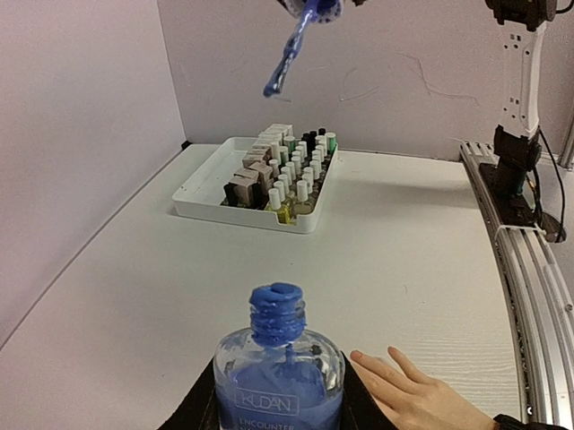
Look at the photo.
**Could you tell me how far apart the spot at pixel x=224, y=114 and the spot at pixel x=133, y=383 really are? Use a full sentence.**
The distance from the spot at pixel x=224, y=114 to the spot at pixel x=133, y=383 is 663 millimeters.

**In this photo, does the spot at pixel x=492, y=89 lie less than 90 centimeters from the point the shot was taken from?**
Yep

